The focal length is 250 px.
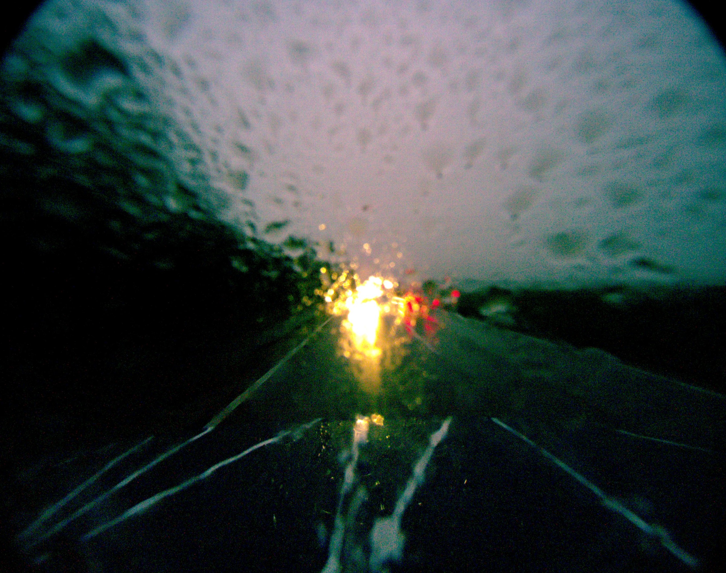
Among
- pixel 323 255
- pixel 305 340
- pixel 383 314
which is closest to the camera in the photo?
pixel 305 340

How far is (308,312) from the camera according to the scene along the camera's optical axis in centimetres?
2012

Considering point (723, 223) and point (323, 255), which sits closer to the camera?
point (723, 223)

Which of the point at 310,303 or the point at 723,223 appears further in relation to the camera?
the point at 310,303

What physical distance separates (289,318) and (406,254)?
15084 mm

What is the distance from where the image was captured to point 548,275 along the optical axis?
2.37 meters

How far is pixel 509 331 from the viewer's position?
10579mm

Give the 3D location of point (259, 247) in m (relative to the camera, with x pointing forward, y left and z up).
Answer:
(20.36, 8.41, 3.31)

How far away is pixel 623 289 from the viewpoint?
5.26 feet

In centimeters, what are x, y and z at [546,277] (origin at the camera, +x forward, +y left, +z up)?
(213, -152, 10)

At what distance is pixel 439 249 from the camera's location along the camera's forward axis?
2590mm

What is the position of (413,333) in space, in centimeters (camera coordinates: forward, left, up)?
(917, -176, -158)

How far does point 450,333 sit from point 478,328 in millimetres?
2133

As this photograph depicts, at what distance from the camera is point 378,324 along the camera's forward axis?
36.8 ft

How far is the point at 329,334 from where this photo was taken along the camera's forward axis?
360 inches

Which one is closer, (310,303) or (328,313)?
(328,313)

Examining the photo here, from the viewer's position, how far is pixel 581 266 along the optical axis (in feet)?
6.89

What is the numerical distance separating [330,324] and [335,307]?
12.0 meters

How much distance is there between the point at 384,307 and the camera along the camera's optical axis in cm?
2077

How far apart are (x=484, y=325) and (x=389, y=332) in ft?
17.9

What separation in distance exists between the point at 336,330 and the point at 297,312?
10081mm

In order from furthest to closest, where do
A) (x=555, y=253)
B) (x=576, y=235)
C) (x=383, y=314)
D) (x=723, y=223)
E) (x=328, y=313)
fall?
(x=328, y=313) > (x=383, y=314) > (x=555, y=253) > (x=576, y=235) > (x=723, y=223)

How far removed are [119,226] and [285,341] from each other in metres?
5.46
